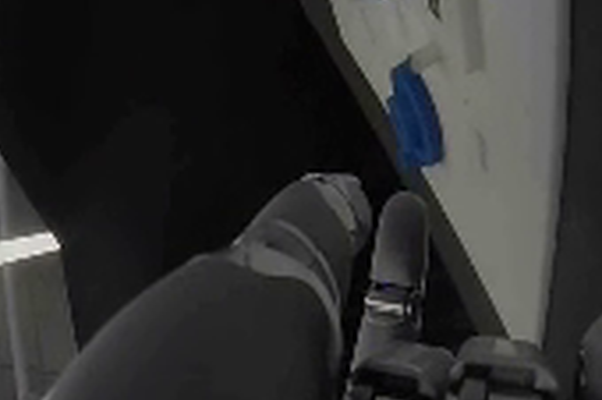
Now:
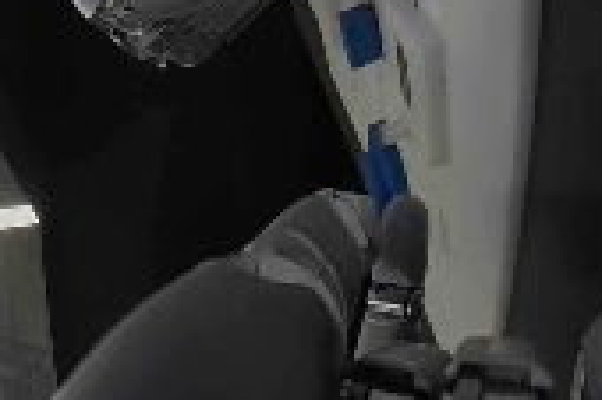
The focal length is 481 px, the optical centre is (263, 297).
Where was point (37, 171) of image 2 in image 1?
[45, 187]
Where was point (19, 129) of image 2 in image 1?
[32, 154]
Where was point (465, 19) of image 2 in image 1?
out of view
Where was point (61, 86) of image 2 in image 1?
[71, 106]
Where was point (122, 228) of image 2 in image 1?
[142, 239]
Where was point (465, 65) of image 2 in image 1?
out of view
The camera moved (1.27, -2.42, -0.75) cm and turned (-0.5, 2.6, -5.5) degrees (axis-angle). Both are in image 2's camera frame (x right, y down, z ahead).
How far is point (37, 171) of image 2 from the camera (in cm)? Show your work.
In image 1: (45, 187)
Lens distortion: too large to triangulate
Depth ≈ 153.7 cm
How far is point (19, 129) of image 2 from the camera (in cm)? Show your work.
In image 1: (32, 154)
Lens distortion: too large to triangulate
Depth ≈ 148.6 cm
